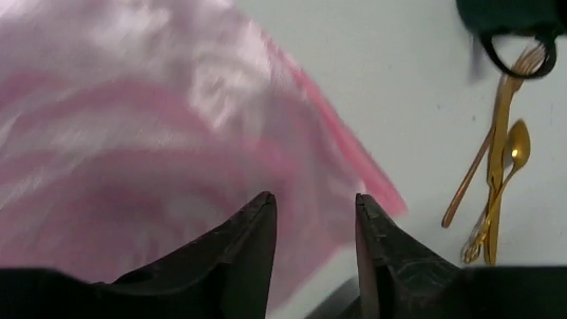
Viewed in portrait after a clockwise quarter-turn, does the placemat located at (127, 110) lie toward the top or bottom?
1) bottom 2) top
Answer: 2)
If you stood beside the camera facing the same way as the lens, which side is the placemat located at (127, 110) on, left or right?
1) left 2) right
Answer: 1)
